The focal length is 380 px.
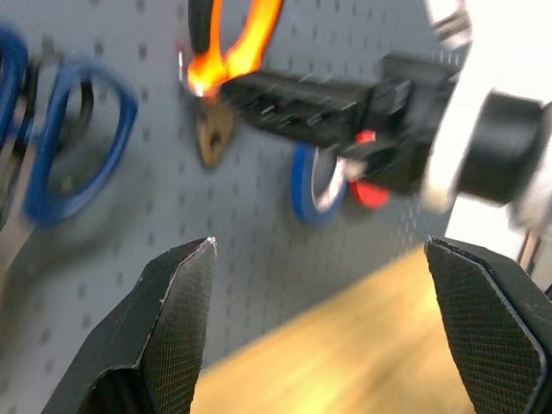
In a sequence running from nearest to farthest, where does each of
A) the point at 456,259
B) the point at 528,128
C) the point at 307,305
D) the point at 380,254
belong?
1. the point at 456,259
2. the point at 528,128
3. the point at 307,305
4. the point at 380,254

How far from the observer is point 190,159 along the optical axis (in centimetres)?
28.0

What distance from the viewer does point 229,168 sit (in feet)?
1.015

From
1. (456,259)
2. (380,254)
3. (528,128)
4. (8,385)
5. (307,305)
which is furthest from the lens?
(380,254)

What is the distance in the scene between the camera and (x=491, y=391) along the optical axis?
70mm

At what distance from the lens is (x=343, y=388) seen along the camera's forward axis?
344mm

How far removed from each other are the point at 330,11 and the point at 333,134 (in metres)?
0.226

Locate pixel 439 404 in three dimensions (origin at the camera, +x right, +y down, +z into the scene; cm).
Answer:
(14.9, 18.1, 33.3)

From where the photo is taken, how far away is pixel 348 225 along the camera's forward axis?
47.5 cm

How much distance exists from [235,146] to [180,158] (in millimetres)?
50

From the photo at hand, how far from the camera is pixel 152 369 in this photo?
6.2 centimetres

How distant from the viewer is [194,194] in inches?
11.56

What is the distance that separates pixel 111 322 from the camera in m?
0.067

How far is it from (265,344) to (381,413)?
0.125 metres

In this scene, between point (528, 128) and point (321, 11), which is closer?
point (528, 128)

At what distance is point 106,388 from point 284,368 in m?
0.329

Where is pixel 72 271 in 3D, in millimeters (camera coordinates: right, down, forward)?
(-132, 42, 246)

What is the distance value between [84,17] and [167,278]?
0.194 metres

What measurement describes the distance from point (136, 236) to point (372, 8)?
0.308 metres

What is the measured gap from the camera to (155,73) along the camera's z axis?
0.792ft

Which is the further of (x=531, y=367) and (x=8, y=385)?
(x=8, y=385)

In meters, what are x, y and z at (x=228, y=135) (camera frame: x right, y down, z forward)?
(-0.036, -0.055, 0.296)

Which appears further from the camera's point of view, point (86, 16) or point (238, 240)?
point (238, 240)
